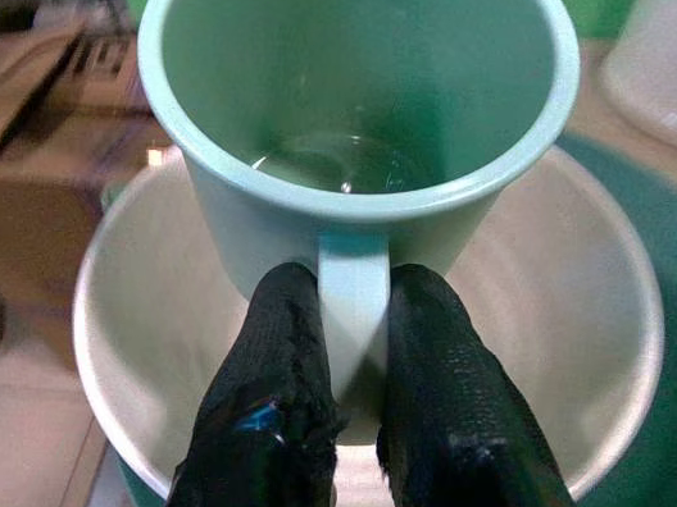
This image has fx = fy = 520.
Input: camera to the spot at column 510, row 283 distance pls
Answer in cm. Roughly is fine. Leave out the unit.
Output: 18
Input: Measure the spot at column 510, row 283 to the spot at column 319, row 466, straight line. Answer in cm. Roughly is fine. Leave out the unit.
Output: 13
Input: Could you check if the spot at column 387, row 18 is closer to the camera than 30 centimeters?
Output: Yes.
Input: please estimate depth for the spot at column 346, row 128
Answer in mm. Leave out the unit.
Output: 168
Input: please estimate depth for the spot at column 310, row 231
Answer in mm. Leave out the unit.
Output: 83
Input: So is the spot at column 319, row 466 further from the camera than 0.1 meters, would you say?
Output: No.
